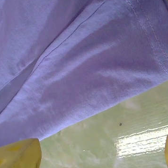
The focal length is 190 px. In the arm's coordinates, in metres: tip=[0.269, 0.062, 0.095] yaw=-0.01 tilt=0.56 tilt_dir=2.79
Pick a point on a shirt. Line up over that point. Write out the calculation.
Shirt: pixel (155, 49)
Where the gripper would land: (149, 93)
Offset right in the image ~ 0.007 m
Offset up in the image ~ 0.040 m
Image right, in the arm's axes = (cos(yaw), sin(yaw)) = (cos(-0.01), sin(-0.01)) = (1.000, -0.010)
Image up, in the arm's axes = (-sin(yaw), cos(yaw)) = (0.010, 1.000)
Move = offset right * image right + offset up * image up = 0.007 * (1.000, -0.010) + 0.040 * (0.010, 1.000) = (0.007, 0.040) m
Target = tip + move = (0.269, 0.062) + (0.007, 0.040) = (0.276, 0.102) m
Length of the move = sqrt(0.007**2 + 0.040**2) = 0.041 m
Already lined up (within 0.02 m)? 0.041 >= 0.02, so no
